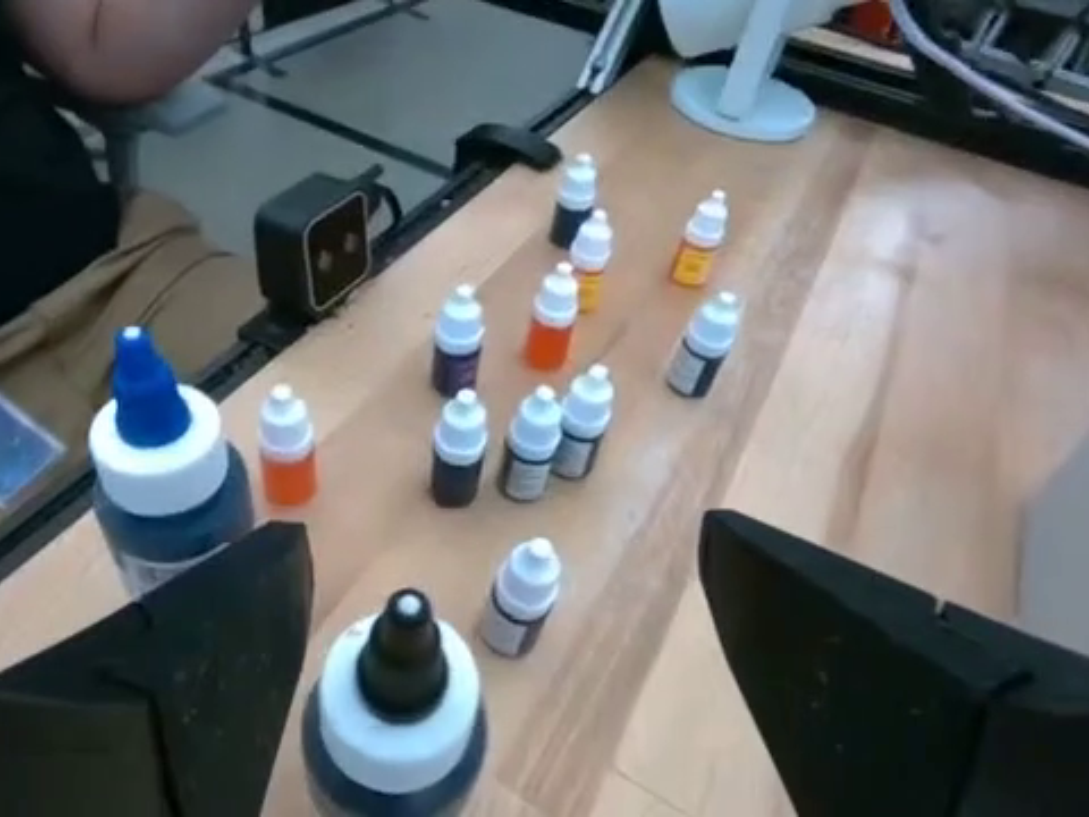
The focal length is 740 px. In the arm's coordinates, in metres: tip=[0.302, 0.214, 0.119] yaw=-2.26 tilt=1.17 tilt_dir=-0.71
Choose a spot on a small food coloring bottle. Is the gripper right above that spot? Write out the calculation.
Small food coloring bottle: pixel (554, 307)
Where the gripper would land: (487, 638)
Error right in the image ~ 0.041 m
Error up in the image ~ 0.181 m
Image right, in the arm's axes = (cos(yaw), sin(yaw)) = (cos(-2.26), sin(-2.26)) = (-0.636, -0.772)
Image up, in the arm's axes = (-sin(yaw), cos(yaw)) = (0.772, -0.636)
Move = error right * image right + error up * image up = 0.041 * (-0.636, -0.772) + 0.181 * (0.772, -0.636) = (0.114, -0.147) m
New position = tip + move = (0.302, 0.214) + (0.114, -0.147) = (0.416, 0.067) m
Distance to move = sqrt(0.114**2 + (-0.147)**2) = 0.186 m
Lined up (within 0.02 m)? 0.186 >= 0.02, so no
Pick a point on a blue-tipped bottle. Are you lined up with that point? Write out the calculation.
Blue-tipped bottle: pixel (171, 495)
Where the gripper would land: (487, 638)
Error right in the image ~ -0.065 m
Error up in the image ~ 0.033 m
Image right, in the arm's axes = (cos(yaw), sin(yaw)) = (cos(-2.26), sin(-2.26)) = (-0.636, -0.772)
Image up, in the arm's axes = (-sin(yaw), cos(yaw)) = (0.772, -0.636)
Move = error right * image right + error up * image up = -0.065 * (-0.636, -0.772) + 0.033 * (0.772, -0.636) = (0.067, 0.029) m
New position = tip + move = (0.302, 0.214) + (0.067, 0.029) = (0.369, 0.243) m
Distance to move = sqrt(0.067**2 + 0.029**2) = 0.073 m
Lined up (within 0.02 m)? 0.073 >= 0.02, so no
